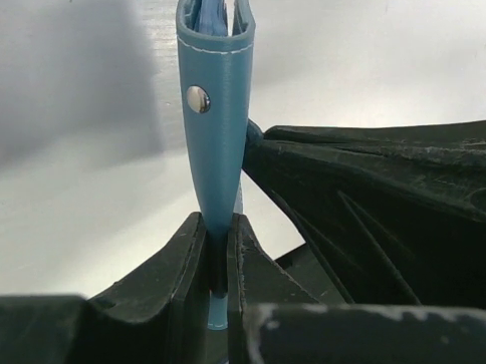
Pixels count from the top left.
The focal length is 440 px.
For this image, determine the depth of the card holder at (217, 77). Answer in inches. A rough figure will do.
4 in.
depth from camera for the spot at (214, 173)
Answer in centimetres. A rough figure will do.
11 cm.
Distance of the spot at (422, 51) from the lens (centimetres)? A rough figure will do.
36 cm.
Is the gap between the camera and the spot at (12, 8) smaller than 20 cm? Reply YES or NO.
YES.
